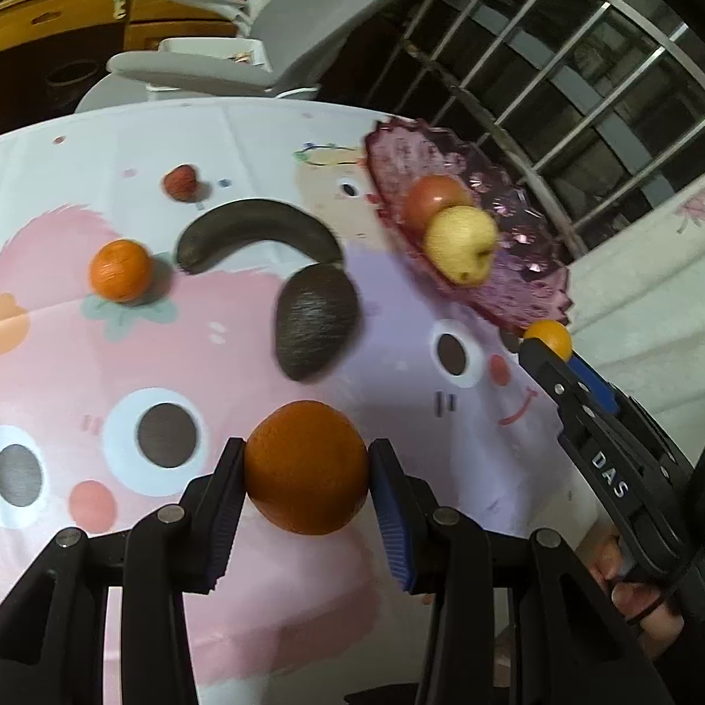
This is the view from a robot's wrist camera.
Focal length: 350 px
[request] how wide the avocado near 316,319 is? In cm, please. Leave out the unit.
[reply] 6.9
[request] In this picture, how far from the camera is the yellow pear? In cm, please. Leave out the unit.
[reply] 24.5
